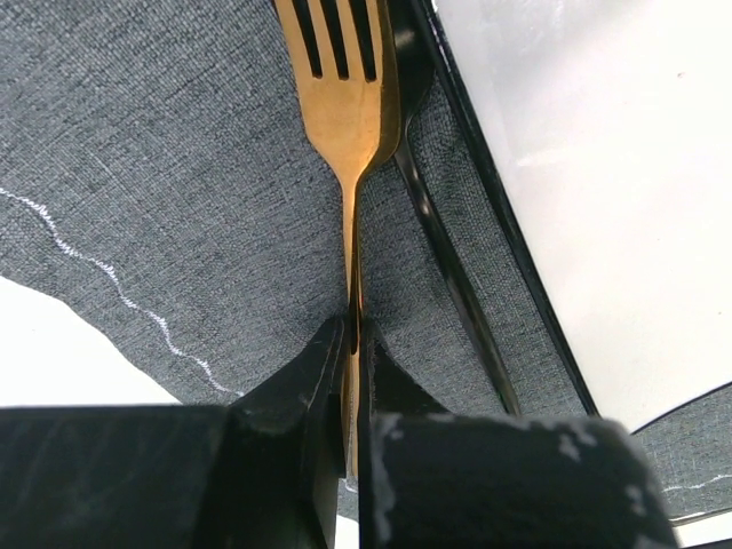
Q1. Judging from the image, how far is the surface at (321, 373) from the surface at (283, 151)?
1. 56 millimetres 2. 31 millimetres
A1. 1

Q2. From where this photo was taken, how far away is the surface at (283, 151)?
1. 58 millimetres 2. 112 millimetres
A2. 2

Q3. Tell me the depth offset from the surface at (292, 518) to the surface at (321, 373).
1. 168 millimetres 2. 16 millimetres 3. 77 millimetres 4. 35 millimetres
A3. 4

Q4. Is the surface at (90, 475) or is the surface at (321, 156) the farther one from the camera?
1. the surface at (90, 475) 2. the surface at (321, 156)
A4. 2

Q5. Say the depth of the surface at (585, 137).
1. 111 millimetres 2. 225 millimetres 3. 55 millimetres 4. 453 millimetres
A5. 1

